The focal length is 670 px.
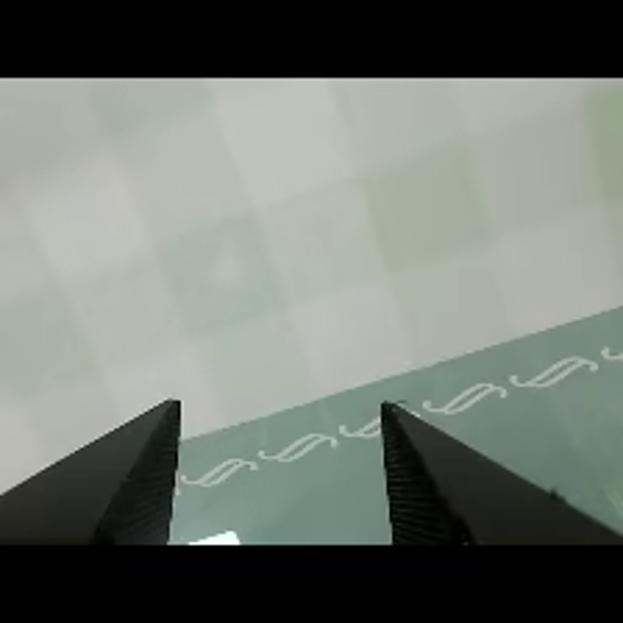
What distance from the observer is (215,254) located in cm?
24.6

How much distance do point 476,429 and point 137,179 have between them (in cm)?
16.3

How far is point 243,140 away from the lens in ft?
0.757

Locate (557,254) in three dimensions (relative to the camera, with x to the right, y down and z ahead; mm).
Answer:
(97, -25, 242)

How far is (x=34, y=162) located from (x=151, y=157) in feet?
0.137

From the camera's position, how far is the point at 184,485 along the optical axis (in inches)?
11.06

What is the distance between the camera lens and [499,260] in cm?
24.3

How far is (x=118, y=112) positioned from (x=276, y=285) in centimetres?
8.2

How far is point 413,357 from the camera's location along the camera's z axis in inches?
10.16

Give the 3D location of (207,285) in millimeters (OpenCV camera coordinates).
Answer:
(-31, -14, 250)

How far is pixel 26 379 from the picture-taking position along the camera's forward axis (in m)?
0.266

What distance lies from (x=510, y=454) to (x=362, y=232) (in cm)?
11.1

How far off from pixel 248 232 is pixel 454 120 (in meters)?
0.081

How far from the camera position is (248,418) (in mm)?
270

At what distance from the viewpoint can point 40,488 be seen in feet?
0.277

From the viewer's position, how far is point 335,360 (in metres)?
0.259

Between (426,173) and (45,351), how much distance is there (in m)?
0.159

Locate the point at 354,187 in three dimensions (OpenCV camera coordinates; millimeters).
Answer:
(23, -47, 235)
